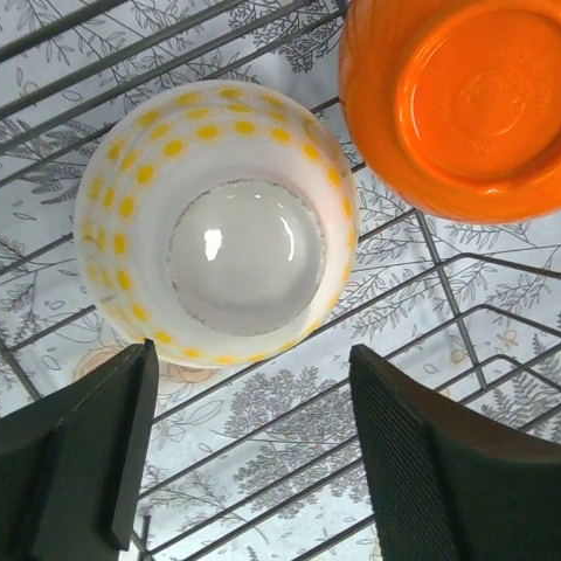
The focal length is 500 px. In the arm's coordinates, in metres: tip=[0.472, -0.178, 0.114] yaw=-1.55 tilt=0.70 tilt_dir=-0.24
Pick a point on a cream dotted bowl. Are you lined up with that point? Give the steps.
Cream dotted bowl: at (219, 209)
Where the gripper would land, going straight down: (243, 339)
Offset right in the picture ≈ -0.007 m
Offset up in the picture ≈ 0.041 m
Picture right, in the arm's axes = (cos(yaw), sin(yaw)) = (cos(-1.55), sin(-1.55)) = (0.021, -1.000)
Picture up, in the arm's axes = (-sin(yaw), cos(yaw)) = (1.000, 0.021)
Move = offset right · picture right + offset up · picture up = -0.007 · (0.021, -1.000) + 0.041 · (1.000, 0.021) = (0.041, 0.008) m
Target = tip + move = (0.472, -0.178) + (0.041, 0.008) = (0.513, -0.170) m
Distance to move = √(0.041² + 0.008²) = 0.042 m
Lined up (within 0.02 m)? 0.042 ≥ 0.02, so no
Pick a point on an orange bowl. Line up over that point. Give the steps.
Orange bowl: at (511, 96)
Where the gripper would land, going straight down: (243, 339)
Offset right in the picture ≈ 0.074 m
Offset up in the picture ≈ 0.073 m
Picture right, in the arm's axes = (cos(yaw), sin(yaw)) = (cos(-1.55), sin(-1.55)) = (0.021, -1.000)
Picture up, in the arm's axes = (-sin(yaw), cos(yaw)) = (1.000, 0.021)
Move = offset right · picture right + offset up · picture up = 0.074 · (0.021, -1.000) + 0.073 · (1.000, 0.021) = (0.075, -0.072) m
Target = tip + move = (0.472, -0.178) + (0.075, -0.072) = (0.547, -0.250) m
Distance to move = √(0.075² + (-0.072)²) = 0.104 m
Lined up before moving (within 0.02 m)? 0.104 ≥ 0.02, so no
